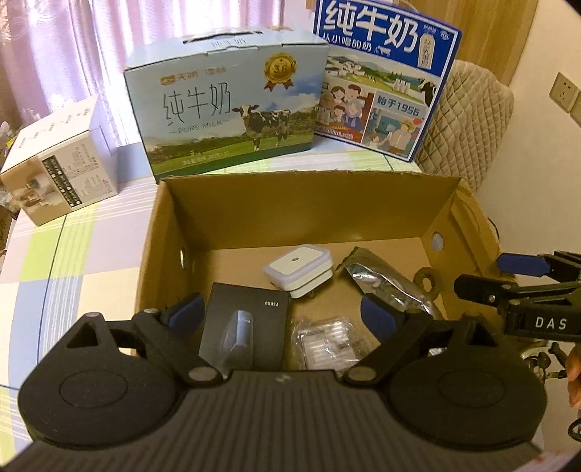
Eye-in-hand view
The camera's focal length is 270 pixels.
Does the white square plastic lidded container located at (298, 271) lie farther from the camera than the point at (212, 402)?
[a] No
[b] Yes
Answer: [b] Yes
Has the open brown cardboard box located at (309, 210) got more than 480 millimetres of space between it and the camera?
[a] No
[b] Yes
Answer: [a] No
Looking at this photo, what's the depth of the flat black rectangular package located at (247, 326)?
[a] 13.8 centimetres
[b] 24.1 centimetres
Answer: [b] 24.1 centimetres
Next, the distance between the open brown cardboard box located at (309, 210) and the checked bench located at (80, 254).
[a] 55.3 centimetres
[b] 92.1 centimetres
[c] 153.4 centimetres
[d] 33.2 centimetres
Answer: [d] 33.2 centimetres
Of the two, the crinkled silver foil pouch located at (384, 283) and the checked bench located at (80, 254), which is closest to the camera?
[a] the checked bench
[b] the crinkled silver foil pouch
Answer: [b] the crinkled silver foil pouch
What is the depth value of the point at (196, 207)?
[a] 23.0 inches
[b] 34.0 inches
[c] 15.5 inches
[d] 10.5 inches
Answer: [d] 10.5 inches
